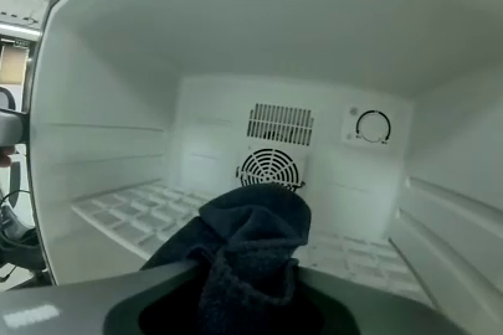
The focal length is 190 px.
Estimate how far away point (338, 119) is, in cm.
21.9
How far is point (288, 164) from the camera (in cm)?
23.9
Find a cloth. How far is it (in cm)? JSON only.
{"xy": [252, 252], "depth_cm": 9.6}
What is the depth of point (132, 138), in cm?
23.2
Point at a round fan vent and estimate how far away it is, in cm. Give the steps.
Pixel: (272, 173)
Opposite edges: (243, 165), (297, 169)
Size in pixels = √((297 - 243)² + (169 - 165)²) = 54 px
True size ≈ 7.4 cm
Distance = focal length × true size / size in pixels = 190 × 7.4 / 54 = 26.0 cm
